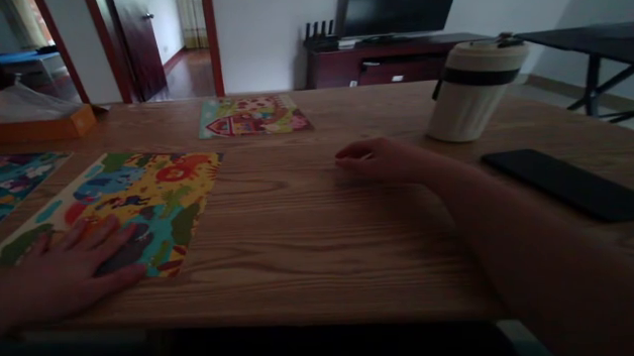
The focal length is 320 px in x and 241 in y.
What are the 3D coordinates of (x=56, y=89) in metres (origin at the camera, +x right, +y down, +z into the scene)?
(-3.944, -1.825, 3.965)

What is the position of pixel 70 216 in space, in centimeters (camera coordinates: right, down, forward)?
(-32.0, 7.1, 35.4)

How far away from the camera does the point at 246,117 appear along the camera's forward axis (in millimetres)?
701

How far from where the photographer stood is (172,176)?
0.461 m

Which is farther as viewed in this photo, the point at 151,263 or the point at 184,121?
the point at 184,121

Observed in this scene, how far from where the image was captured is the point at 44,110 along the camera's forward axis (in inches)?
19.45

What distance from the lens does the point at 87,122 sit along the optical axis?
2.011ft

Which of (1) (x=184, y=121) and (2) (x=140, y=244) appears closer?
(2) (x=140, y=244)

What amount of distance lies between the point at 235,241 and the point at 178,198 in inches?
5.10

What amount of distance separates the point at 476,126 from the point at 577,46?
1489 millimetres

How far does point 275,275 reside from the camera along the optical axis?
0.322m

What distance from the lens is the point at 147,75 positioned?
9.425 ft

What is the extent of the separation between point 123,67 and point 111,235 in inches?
110.53

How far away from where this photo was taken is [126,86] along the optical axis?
255.0 centimetres

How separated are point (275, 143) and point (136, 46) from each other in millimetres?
2912

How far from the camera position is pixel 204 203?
1.351 feet

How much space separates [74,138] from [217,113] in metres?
0.334

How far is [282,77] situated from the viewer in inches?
106.00

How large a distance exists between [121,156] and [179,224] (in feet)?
0.857

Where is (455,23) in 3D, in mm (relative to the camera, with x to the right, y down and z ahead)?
(1001, -1562, 2778)
